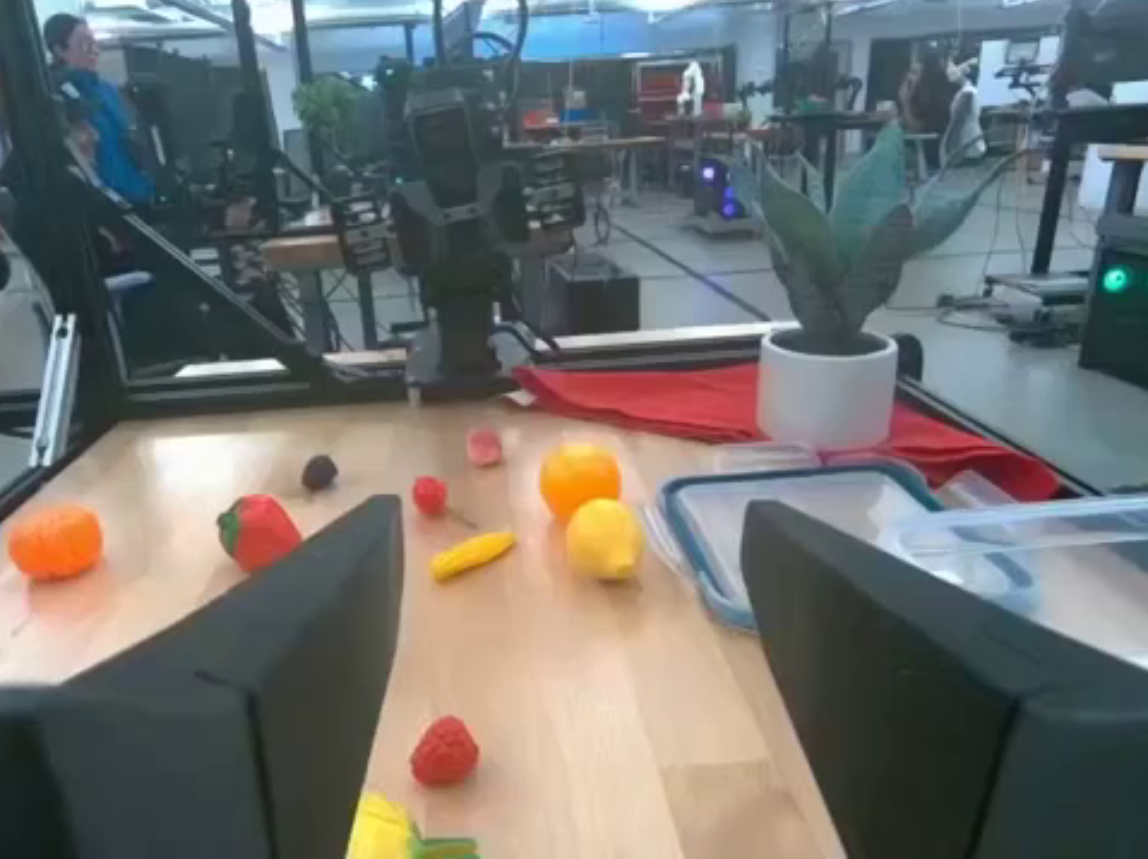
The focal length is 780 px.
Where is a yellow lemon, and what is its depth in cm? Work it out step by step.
Position in the image: (606, 526)
Endpoints: (605, 500), (605, 579)
Apparent size = 579 - 500 = 79 px
Actual size ≈ 4.5 cm
Distance from the camera = focal length · actual size / apparent size = 780 · 4.5 / 79 = 44.4 cm
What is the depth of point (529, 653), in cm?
38.8
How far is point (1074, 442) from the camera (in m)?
2.44
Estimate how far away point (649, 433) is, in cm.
65.2
